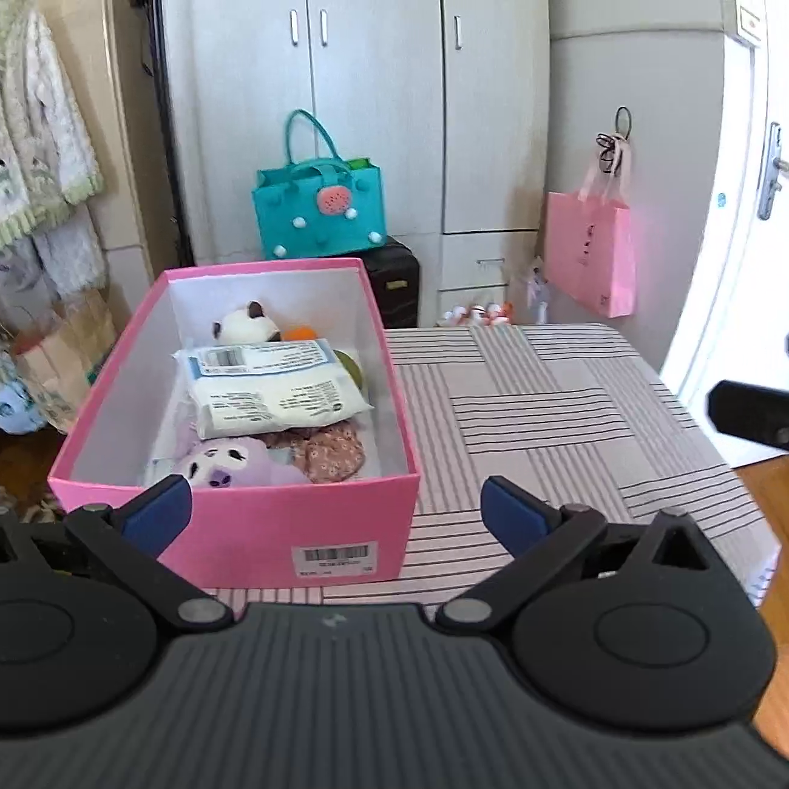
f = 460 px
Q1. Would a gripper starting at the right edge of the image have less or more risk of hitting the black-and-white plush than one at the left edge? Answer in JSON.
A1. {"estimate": "less"}

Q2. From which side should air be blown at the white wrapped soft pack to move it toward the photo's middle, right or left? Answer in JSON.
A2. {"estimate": "left"}

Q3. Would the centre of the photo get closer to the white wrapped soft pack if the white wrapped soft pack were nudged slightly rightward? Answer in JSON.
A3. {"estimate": "yes"}

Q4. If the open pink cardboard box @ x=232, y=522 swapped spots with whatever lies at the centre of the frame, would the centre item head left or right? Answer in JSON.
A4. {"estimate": "left"}

